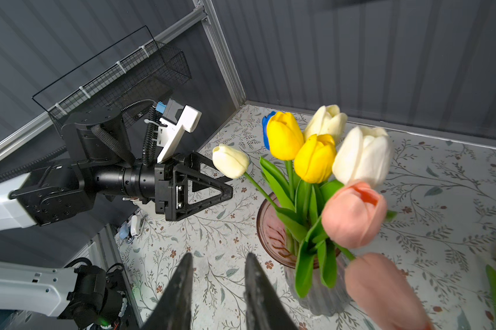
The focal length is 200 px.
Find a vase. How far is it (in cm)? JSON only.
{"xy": [325, 301], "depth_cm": 28.2}
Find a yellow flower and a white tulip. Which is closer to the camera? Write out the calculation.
Yellow flower: pixel (315, 156), depth: about 16.6 cm
White tulip: pixel (364, 156), depth: about 13.6 cm
Depths: 13.6 < 16.6
Answer: white tulip
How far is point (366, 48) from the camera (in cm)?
44.8
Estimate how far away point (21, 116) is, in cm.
51.1
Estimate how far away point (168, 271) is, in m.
0.496
